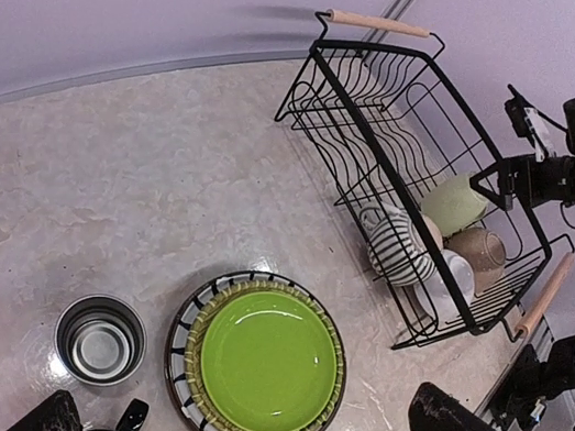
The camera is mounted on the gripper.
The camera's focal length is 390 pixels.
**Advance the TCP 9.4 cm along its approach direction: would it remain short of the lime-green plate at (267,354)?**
yes

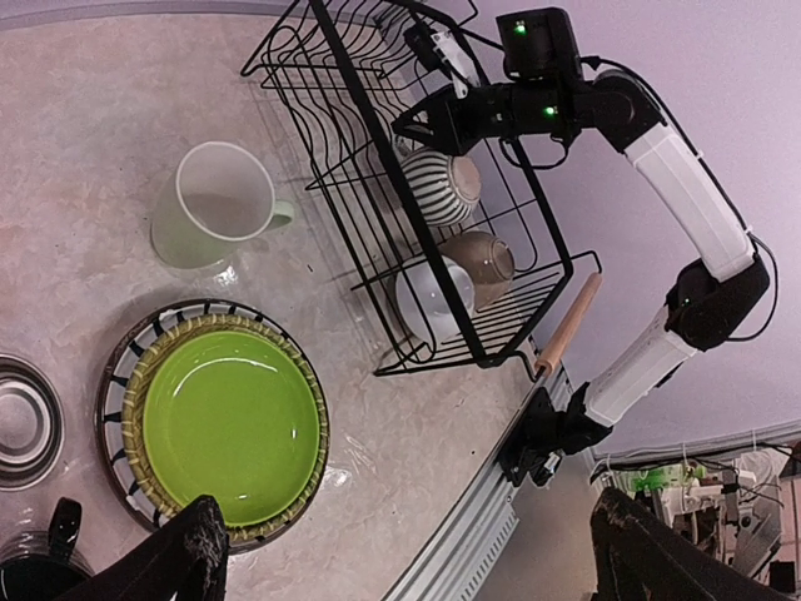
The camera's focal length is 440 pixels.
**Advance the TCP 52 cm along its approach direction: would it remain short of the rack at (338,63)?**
no

